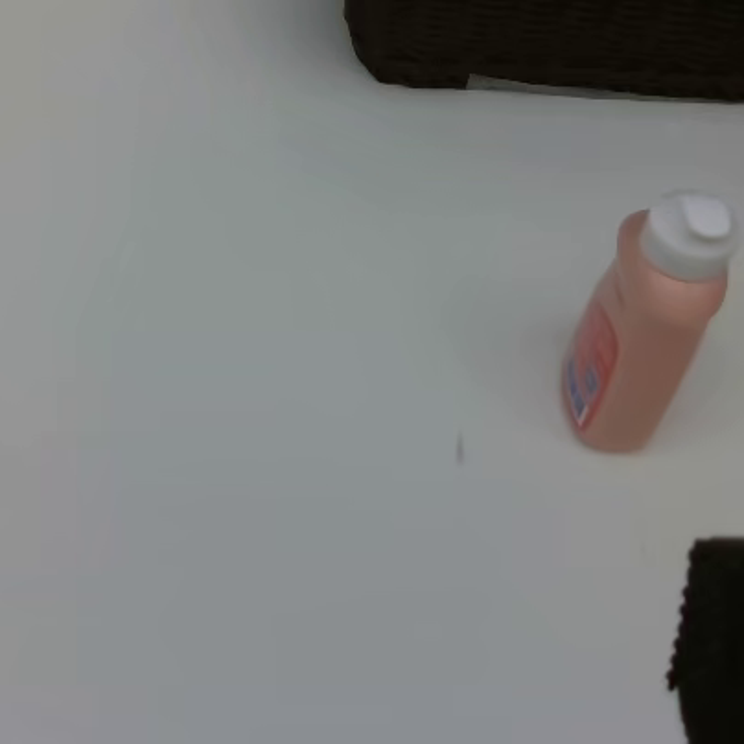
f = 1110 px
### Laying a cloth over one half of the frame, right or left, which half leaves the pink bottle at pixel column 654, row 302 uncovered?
left

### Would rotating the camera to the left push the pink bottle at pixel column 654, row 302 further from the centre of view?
yes

